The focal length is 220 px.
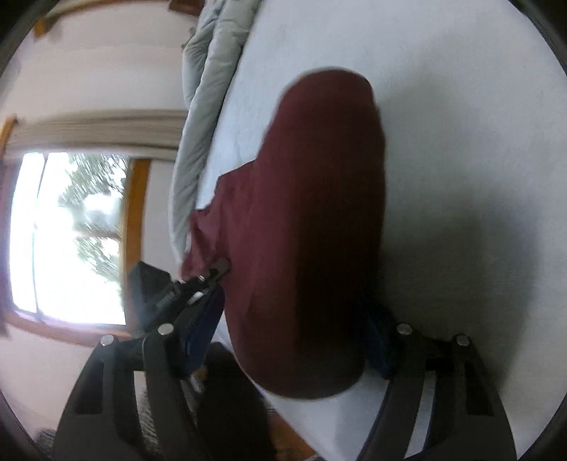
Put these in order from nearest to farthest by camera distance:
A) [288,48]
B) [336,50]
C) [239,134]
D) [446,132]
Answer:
1. [446,132]
2. [336,50]
3. [288,48]
4. [239,134]

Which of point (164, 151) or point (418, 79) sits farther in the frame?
point (164, 151)

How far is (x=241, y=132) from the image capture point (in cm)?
34.3

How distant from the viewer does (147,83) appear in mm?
1200

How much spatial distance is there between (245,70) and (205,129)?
30.3 cm

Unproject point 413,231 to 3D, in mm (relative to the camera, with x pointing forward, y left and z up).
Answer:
(79, -53, 0)

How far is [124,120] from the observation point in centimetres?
106.3

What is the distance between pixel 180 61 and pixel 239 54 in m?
1.467

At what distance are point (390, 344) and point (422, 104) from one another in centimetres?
10.0

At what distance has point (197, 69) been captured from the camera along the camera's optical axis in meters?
0.740

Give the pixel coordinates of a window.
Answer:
[71,241]

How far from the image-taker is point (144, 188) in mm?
1269

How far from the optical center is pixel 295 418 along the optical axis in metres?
0.137

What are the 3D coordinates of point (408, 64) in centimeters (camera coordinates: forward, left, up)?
(7.0, -6.1, 8.2)

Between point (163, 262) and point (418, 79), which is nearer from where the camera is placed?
point (418, 79)

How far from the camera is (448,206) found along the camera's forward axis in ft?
0.207

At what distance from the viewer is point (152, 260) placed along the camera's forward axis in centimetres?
129.3

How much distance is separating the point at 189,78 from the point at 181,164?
498 mm
